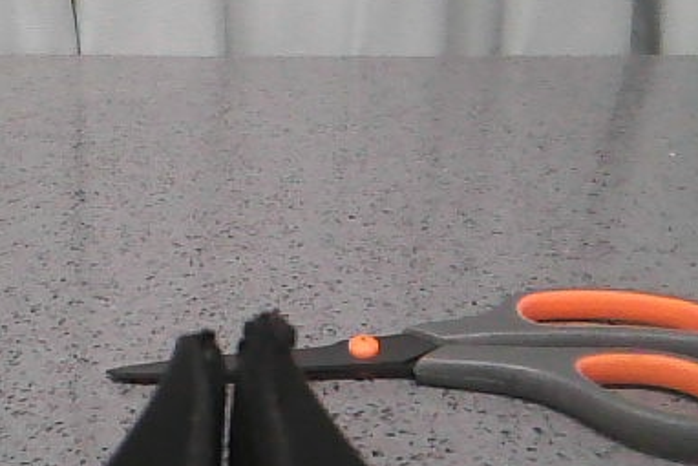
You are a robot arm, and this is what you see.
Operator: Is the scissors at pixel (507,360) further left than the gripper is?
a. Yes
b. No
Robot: b
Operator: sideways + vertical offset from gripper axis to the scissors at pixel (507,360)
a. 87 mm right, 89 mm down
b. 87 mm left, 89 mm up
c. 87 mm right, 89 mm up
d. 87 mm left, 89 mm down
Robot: a
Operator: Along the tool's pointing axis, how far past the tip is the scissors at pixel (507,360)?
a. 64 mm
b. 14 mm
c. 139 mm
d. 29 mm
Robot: c
